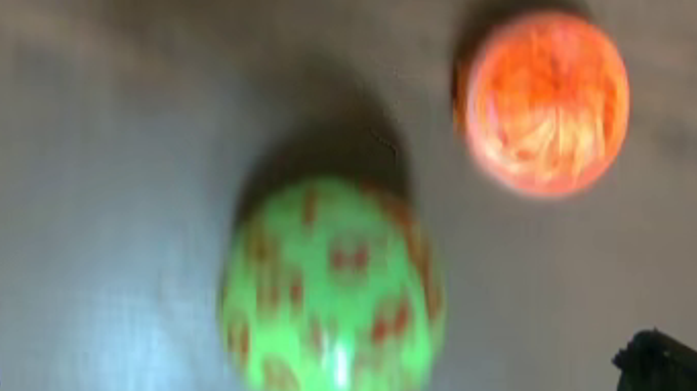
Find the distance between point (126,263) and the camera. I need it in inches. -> 8.6 inches
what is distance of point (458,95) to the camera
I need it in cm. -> 21.7 centimeters
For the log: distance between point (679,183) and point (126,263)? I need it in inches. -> 7.7 inches
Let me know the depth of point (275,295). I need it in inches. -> 6.7 inches
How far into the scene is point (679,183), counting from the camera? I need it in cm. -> 24.8 centimeters
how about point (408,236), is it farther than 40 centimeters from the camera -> no
